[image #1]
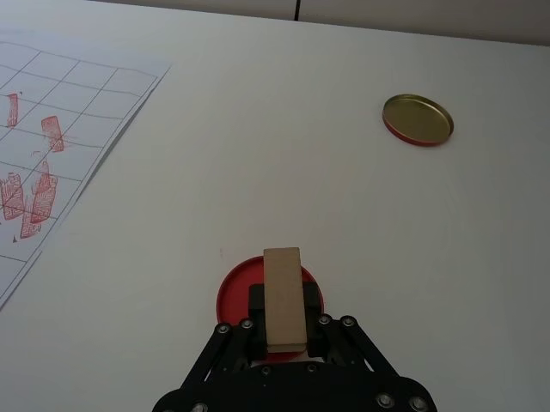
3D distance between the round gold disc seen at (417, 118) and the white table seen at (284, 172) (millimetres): 147
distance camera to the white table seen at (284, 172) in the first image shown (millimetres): 274
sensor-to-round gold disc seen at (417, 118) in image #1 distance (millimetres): 320
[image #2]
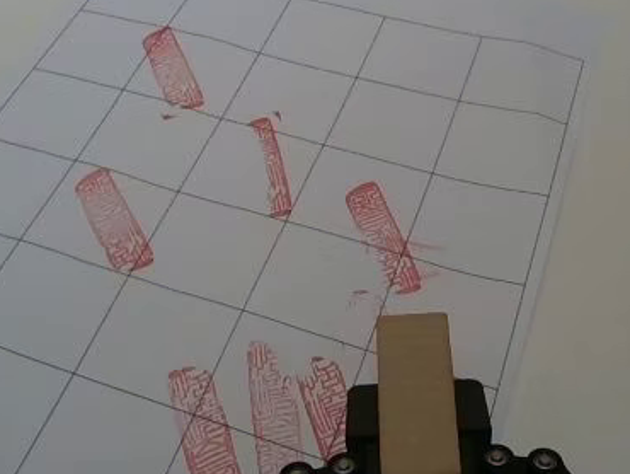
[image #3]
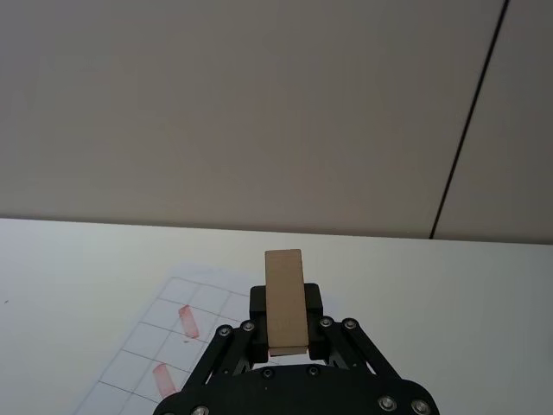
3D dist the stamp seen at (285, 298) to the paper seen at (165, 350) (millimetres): 227
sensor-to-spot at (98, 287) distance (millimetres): 390
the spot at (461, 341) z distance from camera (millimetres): 329
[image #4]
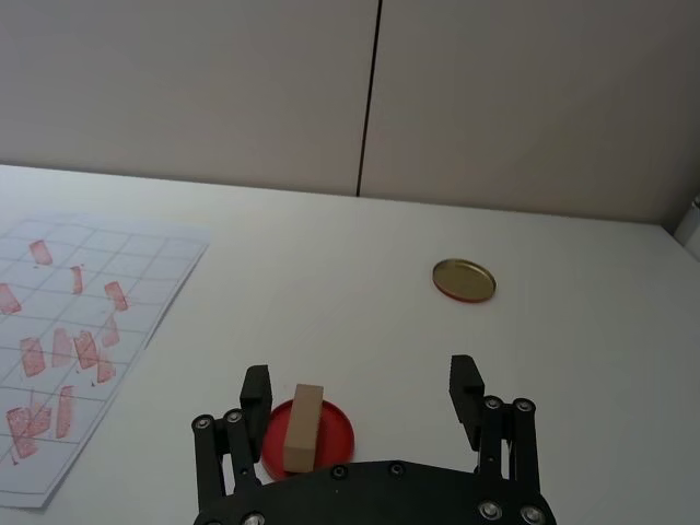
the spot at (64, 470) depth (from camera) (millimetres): 265
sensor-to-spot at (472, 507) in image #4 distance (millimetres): 104
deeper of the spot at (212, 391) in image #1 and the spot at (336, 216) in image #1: spot at (336, 216) in image #1
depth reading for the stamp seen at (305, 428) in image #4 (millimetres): 264
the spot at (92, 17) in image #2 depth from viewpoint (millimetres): 259
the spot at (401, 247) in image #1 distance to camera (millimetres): 245
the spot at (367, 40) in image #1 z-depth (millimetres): 385
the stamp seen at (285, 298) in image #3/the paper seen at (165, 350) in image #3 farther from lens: paper
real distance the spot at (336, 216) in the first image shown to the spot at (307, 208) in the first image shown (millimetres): 23
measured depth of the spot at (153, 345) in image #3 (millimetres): 334
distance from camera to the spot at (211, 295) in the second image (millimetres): 203
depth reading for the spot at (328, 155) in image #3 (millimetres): 385
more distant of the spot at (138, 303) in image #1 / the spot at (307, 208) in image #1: spot at (307, 208) in image #1
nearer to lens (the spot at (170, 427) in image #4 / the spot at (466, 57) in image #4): spot at (170, 427) in image #4
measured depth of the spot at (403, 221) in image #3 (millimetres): 431
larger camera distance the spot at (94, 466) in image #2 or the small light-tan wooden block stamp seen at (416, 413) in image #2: spot at (94, 466) in image #2
